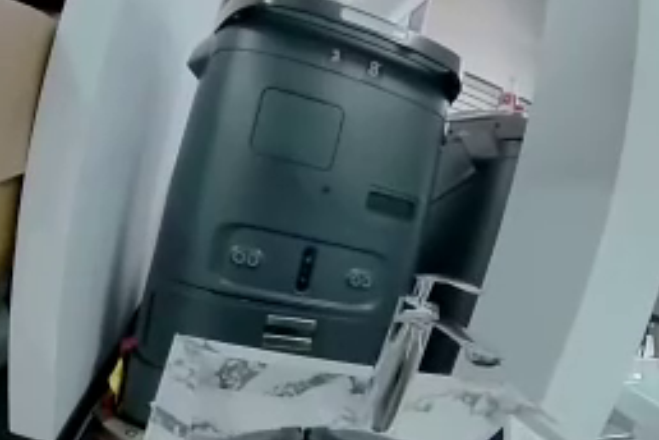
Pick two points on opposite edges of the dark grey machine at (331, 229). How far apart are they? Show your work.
Real size: about 53.1 cm
Edge pixels: (167, 196), (422, 248)
Apparent size = sqrt((422 - 167)^2 + (248 - 196)^2) = 260 px
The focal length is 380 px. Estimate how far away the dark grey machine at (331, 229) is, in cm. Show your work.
Distance from the camera = focal length * real size / apparent size = 380 * 53.1 / 260 = 77.6 cm
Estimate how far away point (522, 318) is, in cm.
60.0
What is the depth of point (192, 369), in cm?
34.2
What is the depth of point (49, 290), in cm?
58.3
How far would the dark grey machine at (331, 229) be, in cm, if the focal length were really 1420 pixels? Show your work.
Distance from the camera = focal length * real size / apparent size = 1420 * 53.1 / 260 = 290.0 cm
